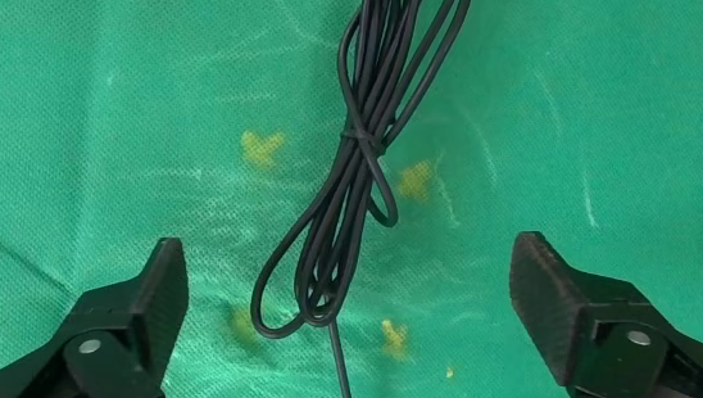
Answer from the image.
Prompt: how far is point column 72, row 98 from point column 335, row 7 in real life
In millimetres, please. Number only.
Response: 88

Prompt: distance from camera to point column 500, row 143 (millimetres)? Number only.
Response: 204

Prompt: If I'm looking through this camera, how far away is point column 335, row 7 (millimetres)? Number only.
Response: 185

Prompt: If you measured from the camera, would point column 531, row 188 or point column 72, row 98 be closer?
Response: point column 72, row 98

